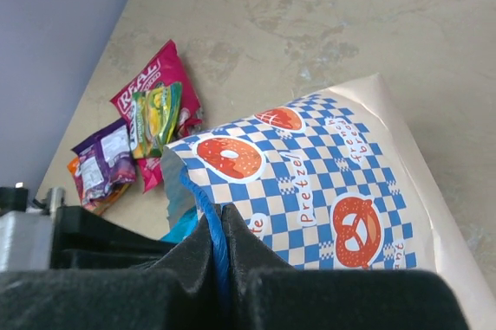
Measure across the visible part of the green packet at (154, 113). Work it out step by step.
Physical span: about 12.4 cm
Edge pixels: (149, 155), (157, 88)
Span in pixels = sqrt((157 - 149)^2 + (155 - 88)^2) = 67 px
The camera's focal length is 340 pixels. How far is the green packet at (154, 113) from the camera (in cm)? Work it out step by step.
Distance = focal length * physical span / span in pixels = 340 * 12.4 / 67 = 62.9 cm
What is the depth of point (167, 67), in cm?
65.5
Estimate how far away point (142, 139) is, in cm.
64.6
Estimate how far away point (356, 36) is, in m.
0.545
